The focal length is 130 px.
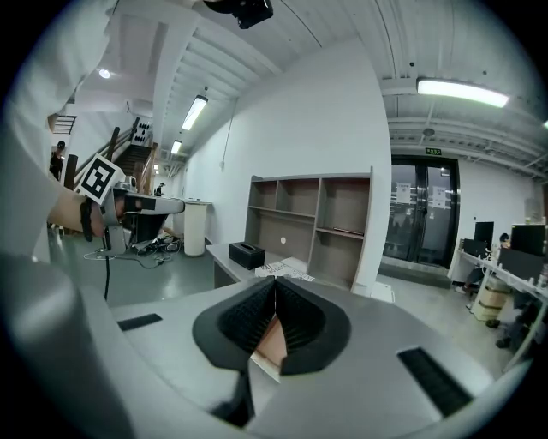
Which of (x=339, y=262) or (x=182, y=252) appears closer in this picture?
(x=339, y=262)

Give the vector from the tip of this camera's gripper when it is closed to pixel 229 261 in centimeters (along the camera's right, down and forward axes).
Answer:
(-27.2, 23.1, 63.0)

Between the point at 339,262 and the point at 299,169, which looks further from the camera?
the point at 299,169

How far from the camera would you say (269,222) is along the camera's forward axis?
1.099m

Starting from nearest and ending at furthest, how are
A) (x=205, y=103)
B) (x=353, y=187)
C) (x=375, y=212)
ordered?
(x=375, y=212) < (x=353, y=187) < (x=205, y=103)

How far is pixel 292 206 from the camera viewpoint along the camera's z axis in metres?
0.951

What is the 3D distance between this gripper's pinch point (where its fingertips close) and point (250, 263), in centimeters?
62.7

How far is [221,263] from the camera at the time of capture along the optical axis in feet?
2.353

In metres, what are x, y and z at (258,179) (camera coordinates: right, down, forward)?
(-0.154, -0.314, 1.104)

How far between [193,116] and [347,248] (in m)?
2.898

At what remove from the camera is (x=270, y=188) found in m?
1.107

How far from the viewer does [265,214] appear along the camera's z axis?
1133 millimetres

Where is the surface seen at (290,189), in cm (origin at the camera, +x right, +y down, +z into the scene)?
(11.3, -19.3, 96.3)

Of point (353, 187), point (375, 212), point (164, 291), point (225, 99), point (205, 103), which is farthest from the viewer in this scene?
point (225, 99)

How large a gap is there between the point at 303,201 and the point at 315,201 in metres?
0.092

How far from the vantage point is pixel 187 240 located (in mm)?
1539

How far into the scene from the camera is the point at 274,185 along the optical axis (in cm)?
106.7

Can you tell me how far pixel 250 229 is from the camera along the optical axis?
1.131 m

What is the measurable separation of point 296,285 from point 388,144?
0.859 m

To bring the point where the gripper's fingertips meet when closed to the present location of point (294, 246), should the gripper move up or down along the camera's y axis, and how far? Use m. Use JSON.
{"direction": "down", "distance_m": 0.175}

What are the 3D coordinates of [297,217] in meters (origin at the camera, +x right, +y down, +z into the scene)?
(0.156, 0.014, 0.911)

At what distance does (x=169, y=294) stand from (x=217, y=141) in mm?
2392

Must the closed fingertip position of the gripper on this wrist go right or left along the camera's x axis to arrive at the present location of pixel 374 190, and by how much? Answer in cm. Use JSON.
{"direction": "right", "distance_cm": 53.3}

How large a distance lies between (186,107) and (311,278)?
11.627ft

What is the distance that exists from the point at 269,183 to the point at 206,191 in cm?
171.3

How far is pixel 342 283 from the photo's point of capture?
2.035ft

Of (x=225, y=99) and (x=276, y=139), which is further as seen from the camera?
(x=225, y=99)
